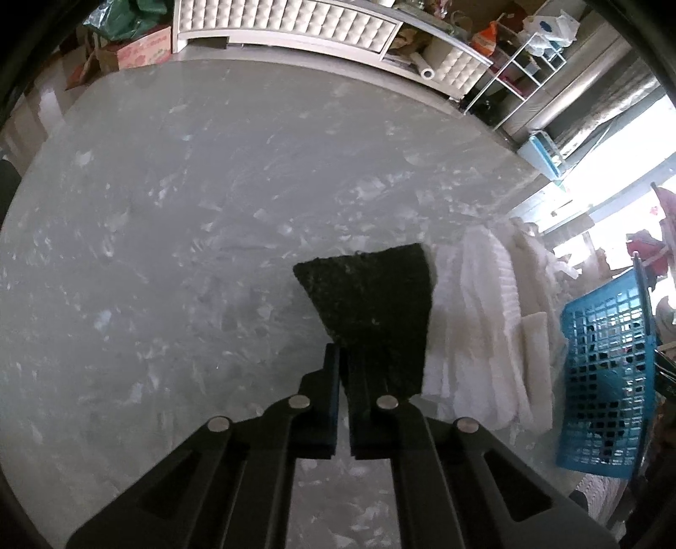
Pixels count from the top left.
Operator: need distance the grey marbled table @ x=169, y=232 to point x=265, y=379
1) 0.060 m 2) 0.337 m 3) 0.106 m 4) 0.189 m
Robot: 3) 0.106 m
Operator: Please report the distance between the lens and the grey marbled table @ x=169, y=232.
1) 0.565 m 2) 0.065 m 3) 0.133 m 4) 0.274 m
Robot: 3) 0.133 m
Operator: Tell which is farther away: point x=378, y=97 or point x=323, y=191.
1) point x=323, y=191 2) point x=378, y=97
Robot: 2) point x=378, y=97
